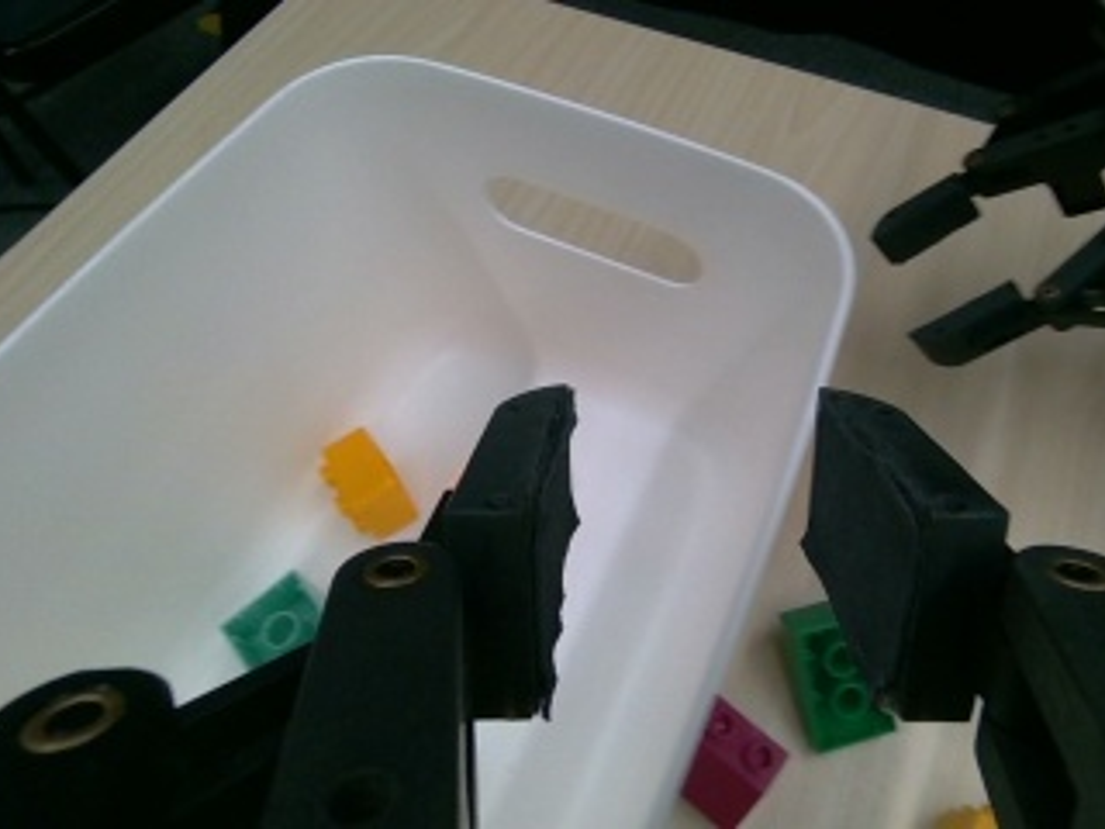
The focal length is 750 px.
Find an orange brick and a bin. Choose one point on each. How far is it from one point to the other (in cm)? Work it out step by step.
Orange brick: pixel (367, 481), depth ≈ 28.3 cm
Bin: pixel (830, 278), depth ≈ 20.6 cm
Difference in the image plane ≈ 16.7 cm
Depth difference = 28.3 - 20.6 = 7.7 cm
Total distance = √(difference in the image plane² + depth difference²) = √(16.7² + 7.7²) = 18.4 cm
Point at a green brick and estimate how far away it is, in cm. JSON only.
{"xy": [277, 616], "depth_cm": 26.8}
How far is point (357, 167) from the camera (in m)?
0.26
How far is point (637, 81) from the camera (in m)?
0.46
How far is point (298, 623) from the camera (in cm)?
26.7
